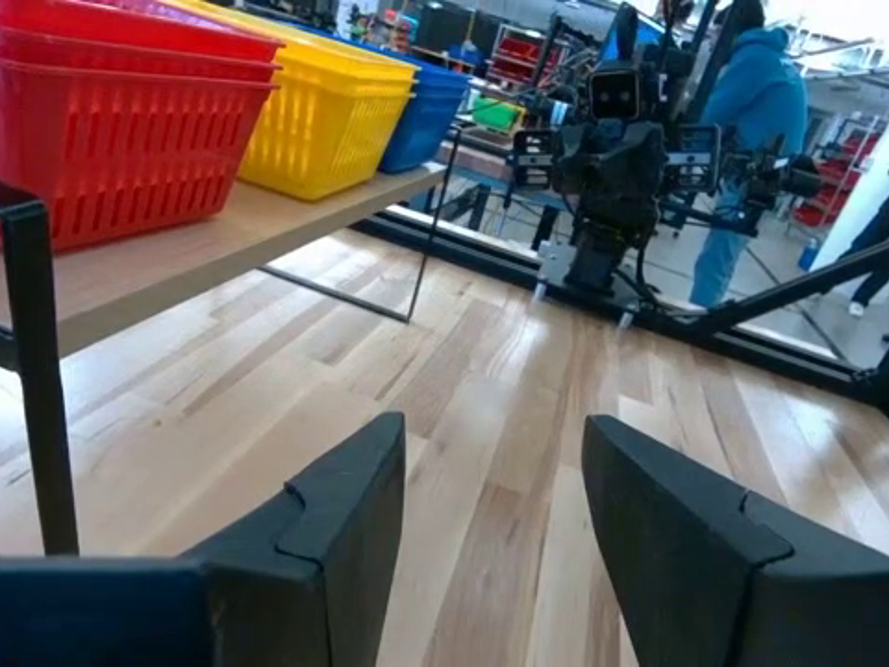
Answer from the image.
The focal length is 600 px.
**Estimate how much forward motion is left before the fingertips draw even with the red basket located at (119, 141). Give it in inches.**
About 3.5 in.

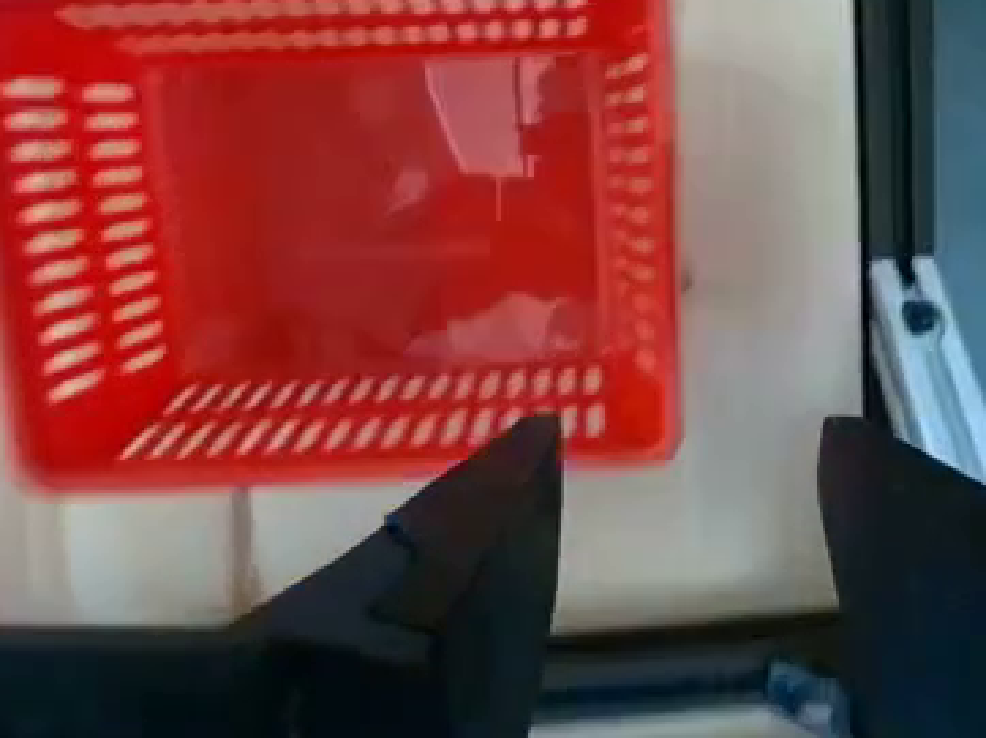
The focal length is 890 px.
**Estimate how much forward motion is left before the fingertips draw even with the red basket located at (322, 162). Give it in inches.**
About 5.9 in.

